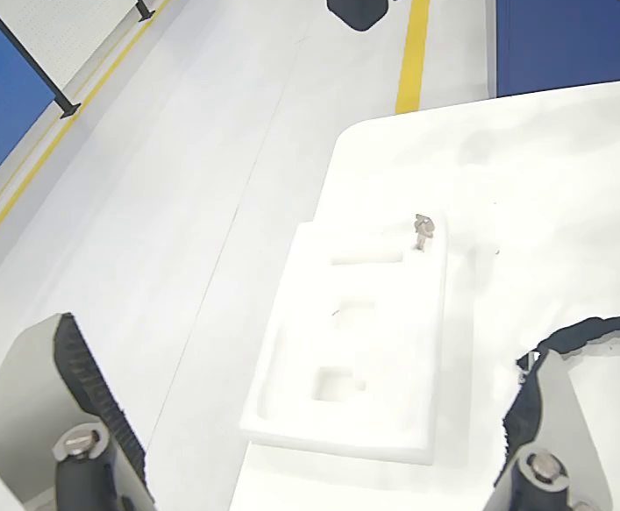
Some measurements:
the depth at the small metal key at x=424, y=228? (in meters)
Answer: roughly 0.533 m
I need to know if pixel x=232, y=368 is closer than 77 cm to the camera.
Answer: no
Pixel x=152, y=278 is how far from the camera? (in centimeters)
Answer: roughly 169.8 cm
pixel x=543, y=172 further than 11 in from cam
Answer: yes
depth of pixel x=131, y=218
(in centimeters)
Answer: roughly 205.2 cm
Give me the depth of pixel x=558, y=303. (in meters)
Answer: roughly 0.441 m
